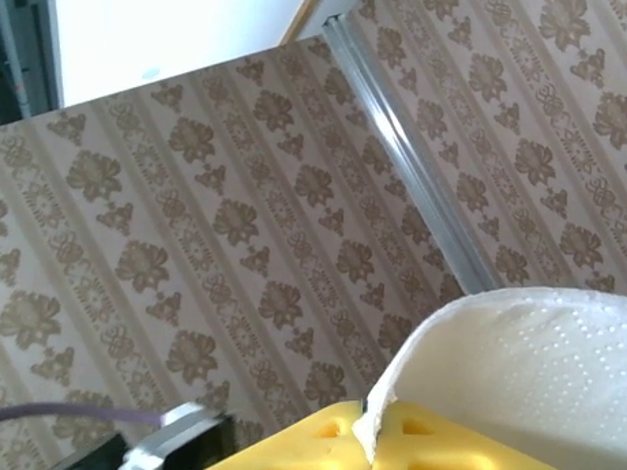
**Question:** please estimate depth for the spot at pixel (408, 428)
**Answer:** Roughly 8.2 cm from the viewpoint.

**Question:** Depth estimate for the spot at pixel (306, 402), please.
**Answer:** Estimated at 76.1 cm.

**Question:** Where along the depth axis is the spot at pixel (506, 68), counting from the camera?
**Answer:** Close to 69.1 cm.

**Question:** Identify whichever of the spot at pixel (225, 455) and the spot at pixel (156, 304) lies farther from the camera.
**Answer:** Farther: the spot at pixel (156, 304)

